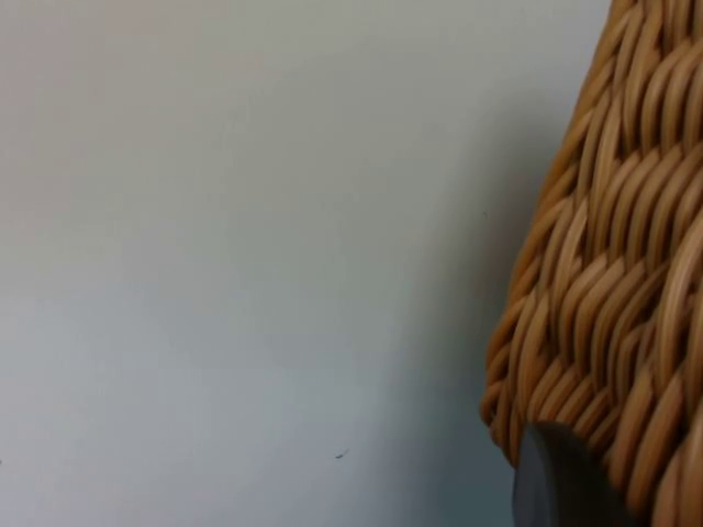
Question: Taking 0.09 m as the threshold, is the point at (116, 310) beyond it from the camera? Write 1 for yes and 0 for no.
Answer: 1

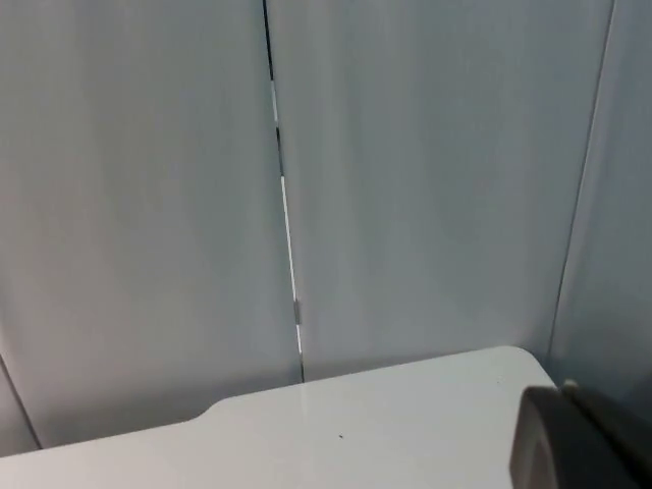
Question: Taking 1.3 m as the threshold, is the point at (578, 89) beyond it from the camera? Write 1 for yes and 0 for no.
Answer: 0

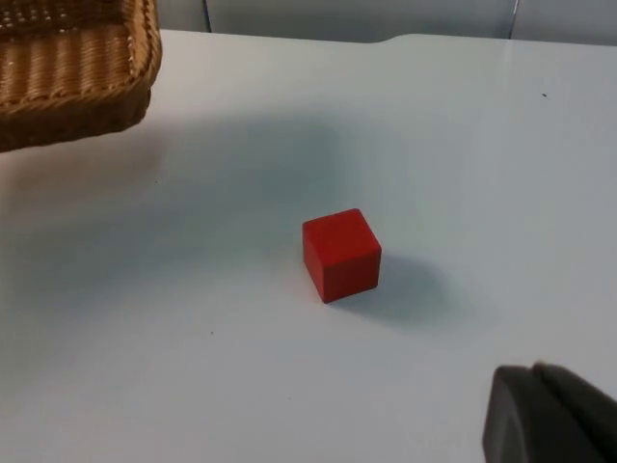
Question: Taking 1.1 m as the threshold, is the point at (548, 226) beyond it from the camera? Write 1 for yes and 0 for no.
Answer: 0

